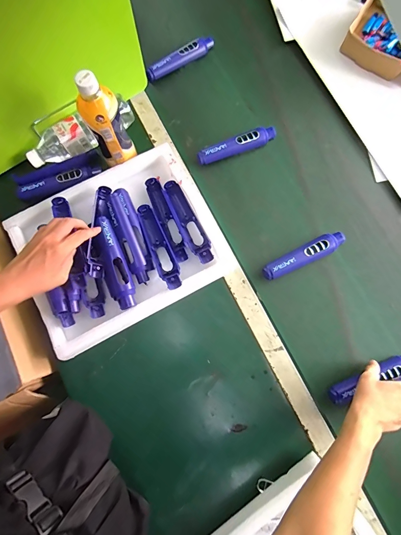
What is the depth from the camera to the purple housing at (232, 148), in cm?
65.9
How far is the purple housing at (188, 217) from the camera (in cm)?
60.2
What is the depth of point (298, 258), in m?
0.596
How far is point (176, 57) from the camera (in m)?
0.692
